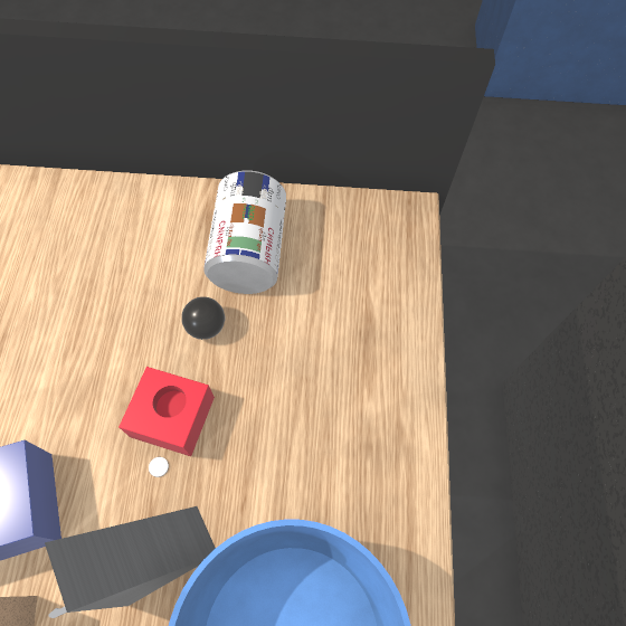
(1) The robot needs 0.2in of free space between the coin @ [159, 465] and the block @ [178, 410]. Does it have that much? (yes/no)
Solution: Yes.
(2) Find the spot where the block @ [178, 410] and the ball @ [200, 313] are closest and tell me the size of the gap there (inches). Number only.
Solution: 1.8
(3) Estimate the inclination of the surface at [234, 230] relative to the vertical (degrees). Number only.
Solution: 80
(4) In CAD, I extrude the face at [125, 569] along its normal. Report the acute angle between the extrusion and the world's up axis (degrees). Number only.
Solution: 59
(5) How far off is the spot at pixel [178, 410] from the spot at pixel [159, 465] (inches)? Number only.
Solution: 2.1
